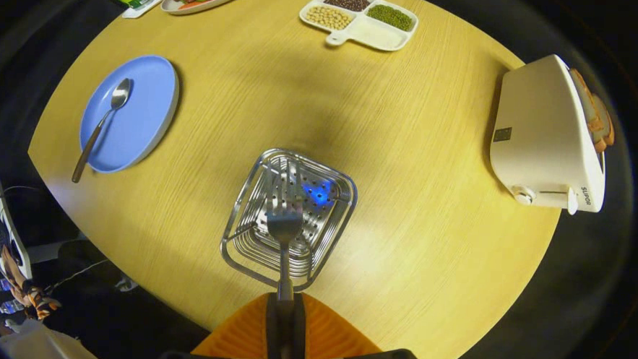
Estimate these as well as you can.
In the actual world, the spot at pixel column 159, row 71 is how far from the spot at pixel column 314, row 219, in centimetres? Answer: I'd say 32.5 centimetres.
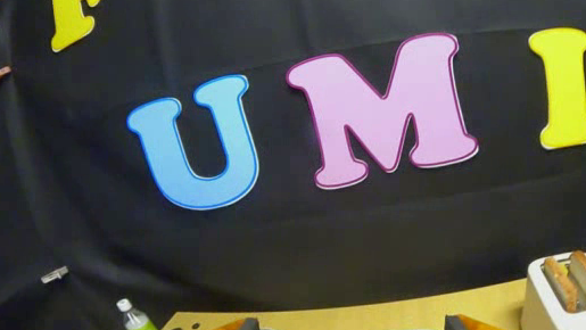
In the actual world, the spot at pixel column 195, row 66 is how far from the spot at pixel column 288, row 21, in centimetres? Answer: I'd say 24.5 centimetres.
